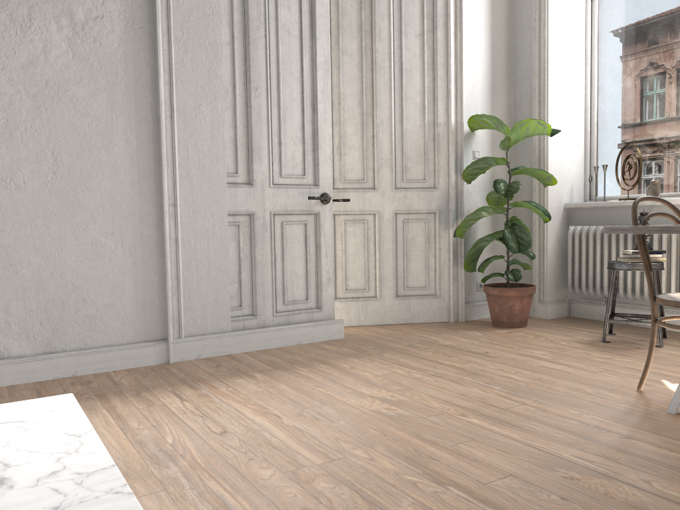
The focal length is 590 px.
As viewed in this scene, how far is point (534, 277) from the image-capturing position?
15.9 ft

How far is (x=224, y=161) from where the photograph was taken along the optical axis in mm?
3677

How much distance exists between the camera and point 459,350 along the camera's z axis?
3692 mm

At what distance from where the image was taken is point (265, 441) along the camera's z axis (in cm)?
222

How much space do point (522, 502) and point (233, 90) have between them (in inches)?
116

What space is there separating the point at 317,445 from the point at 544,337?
2411 millimetres

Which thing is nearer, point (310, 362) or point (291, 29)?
point (310, 362)

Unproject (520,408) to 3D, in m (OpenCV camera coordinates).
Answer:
(0.78, 0.64, 2.55)

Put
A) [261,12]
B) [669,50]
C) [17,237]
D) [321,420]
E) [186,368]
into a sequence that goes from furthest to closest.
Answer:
[669,50] > [261,12] > [186,368] > [17,237] > [321,420]

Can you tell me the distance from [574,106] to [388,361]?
9.41 feet

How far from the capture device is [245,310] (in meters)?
3.83

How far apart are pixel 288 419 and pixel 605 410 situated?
1348mm

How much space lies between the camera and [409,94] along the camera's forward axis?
4607 mm

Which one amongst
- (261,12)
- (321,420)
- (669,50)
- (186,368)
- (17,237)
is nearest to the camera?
(321,420)

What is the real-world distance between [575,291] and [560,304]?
187 mm

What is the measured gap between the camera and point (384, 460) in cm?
202

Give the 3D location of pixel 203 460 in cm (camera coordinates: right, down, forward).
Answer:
(-48, 70, 205)

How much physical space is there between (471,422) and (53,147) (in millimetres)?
2548

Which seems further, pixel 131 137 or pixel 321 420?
pixel 131 137

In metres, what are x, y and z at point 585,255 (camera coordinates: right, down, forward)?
(1.91, -0.04, 4.59)

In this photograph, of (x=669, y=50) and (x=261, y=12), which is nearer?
(x=261, y=12)

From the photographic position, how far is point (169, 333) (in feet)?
11.4

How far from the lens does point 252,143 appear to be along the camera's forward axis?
149 inches
